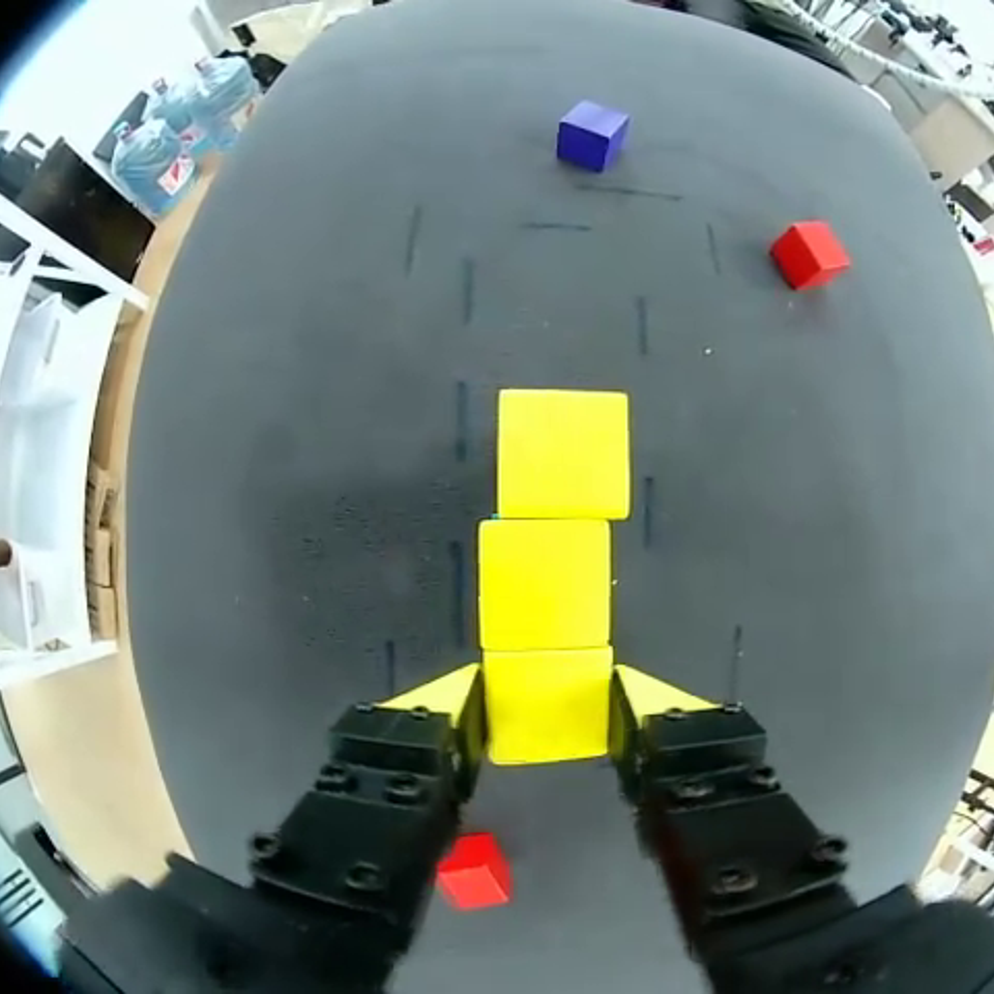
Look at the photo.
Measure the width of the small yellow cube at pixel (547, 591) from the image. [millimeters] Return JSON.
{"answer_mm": 30}
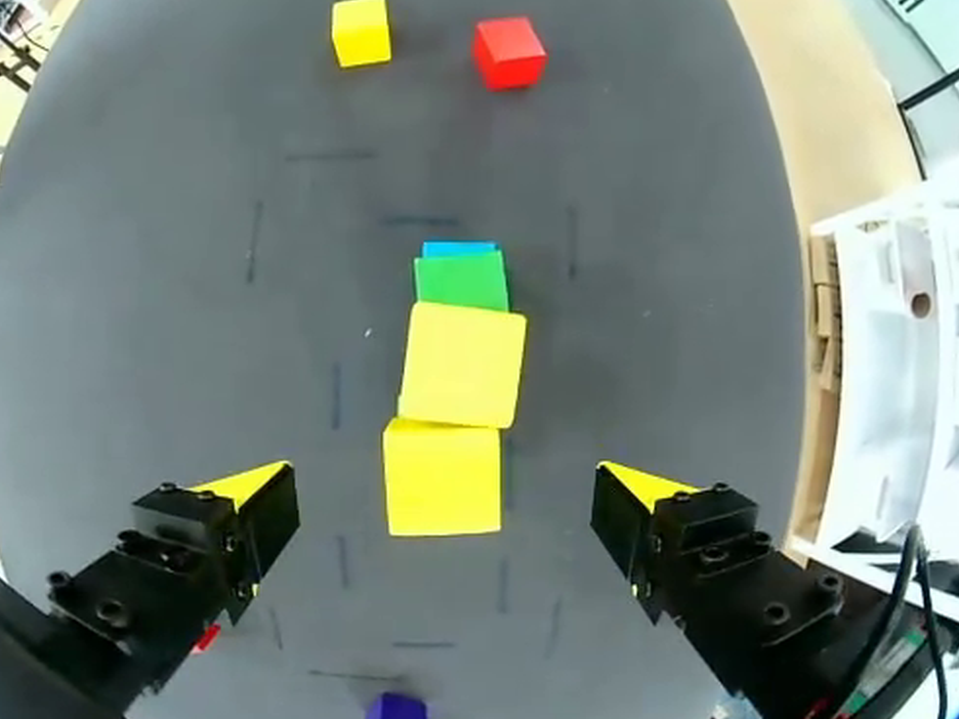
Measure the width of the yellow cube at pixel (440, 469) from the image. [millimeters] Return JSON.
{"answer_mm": 30}
